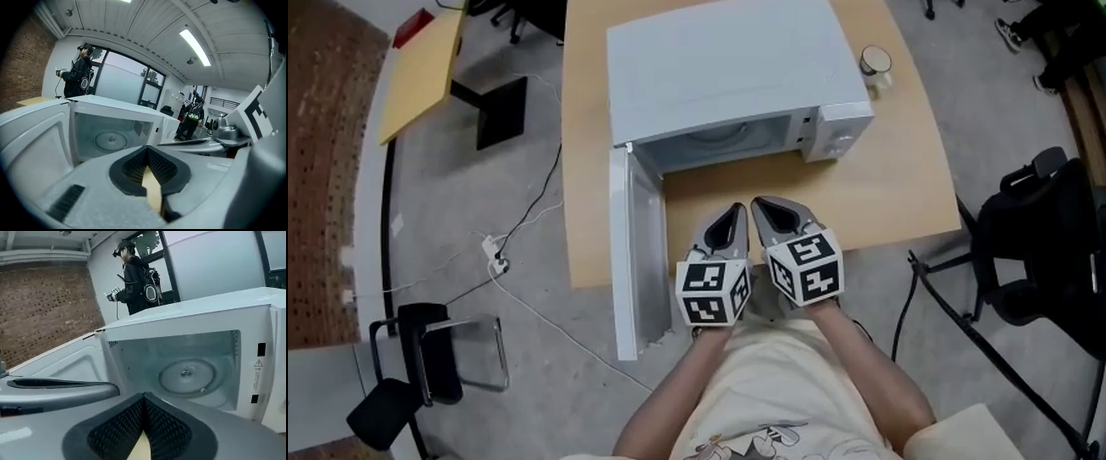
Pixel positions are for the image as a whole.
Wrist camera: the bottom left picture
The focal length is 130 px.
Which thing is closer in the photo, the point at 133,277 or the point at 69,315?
the point at 133,277

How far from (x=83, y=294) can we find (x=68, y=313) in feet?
2.086

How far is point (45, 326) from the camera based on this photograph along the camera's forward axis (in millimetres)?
2121

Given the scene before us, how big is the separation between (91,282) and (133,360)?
3.244 meters

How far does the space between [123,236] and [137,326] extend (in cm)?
301.1

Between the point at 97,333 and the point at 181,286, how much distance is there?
229.0 cm

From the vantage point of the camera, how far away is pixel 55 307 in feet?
7.372

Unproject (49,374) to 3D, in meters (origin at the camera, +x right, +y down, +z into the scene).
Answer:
(-0.179, 0.057, 0.215)

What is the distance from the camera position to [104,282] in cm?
275.8

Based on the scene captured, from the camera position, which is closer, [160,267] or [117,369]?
[117,369]

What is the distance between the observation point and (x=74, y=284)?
2.564 meters

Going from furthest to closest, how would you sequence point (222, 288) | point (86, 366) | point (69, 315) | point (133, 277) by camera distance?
point (69, 315) > point (222, 288) > point (133, 277) > point (86, 366)

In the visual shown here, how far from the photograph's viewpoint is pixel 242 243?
4.343 feet

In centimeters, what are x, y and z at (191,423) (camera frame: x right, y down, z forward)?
(2.7, 4.5, 6.5)

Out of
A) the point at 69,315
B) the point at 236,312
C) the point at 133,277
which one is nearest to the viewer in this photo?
the point at 236,312

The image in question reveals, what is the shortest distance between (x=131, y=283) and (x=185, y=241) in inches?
62.52

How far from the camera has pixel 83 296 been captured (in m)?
2.766

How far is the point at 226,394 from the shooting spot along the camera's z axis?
0.822 feet

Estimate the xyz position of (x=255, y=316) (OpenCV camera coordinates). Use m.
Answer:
(0.147, -0.035, 0.130)

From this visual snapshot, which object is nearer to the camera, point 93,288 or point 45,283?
point 45,283

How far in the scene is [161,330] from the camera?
0.212m

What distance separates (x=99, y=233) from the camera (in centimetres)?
213.4

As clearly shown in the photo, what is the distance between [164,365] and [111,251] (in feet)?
9.575
